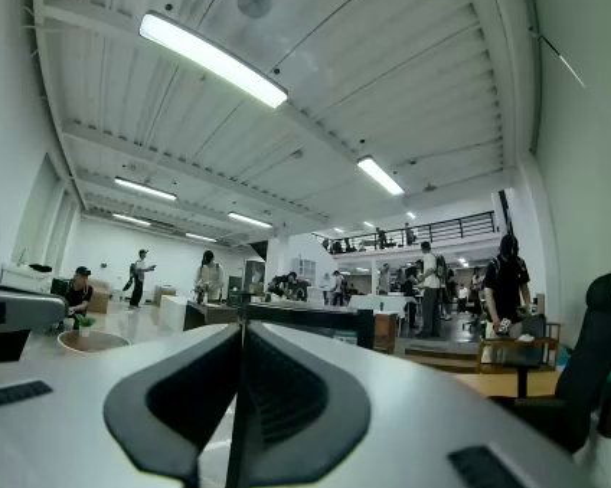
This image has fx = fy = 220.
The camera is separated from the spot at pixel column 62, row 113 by 1.34 m.
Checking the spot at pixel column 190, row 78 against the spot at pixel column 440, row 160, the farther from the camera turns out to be the spot at pixel column 440, row 160.
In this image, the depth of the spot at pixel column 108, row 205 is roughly 3.83 m.
